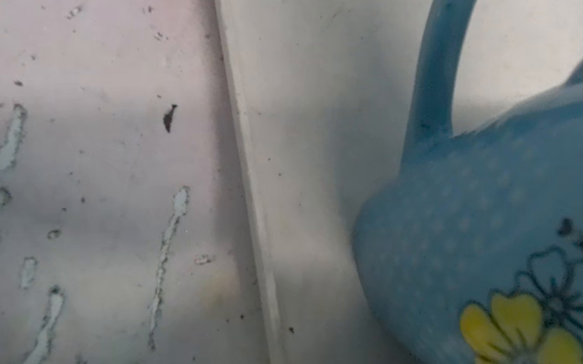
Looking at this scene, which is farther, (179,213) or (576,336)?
(179,213)

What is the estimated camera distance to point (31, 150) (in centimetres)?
11.7

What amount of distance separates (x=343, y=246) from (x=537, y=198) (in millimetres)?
76

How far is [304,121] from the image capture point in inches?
5.79

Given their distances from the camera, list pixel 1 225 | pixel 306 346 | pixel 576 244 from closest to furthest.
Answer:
pixel 576 244, pixel 1 225, pixel 306 346

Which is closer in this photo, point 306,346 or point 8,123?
point 8,123

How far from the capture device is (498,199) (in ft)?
0.290

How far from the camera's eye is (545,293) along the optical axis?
78 millimetres

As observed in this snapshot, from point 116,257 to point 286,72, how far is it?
2.77 inches

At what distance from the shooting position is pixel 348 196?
15.2 cm

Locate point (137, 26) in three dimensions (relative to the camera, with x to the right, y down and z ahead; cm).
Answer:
(-4.3, -4.0, 12.9)

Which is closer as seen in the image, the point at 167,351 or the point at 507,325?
the point at 507,325

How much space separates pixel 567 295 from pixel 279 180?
0.084m

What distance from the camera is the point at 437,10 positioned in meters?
0.115

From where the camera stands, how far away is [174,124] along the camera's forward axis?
132 mm

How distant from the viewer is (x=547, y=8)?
0.200m

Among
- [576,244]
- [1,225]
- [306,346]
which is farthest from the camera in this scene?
[306,346]

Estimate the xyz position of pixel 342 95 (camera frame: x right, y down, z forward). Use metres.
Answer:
(0.016, -0.026, 0.153)

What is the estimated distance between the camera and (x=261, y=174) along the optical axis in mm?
140

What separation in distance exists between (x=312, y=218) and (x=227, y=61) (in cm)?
5.1

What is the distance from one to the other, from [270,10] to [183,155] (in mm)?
50

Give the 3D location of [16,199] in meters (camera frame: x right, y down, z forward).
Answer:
(-0.068, 0.004, 0.115)

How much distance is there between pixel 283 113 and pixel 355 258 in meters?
0.049
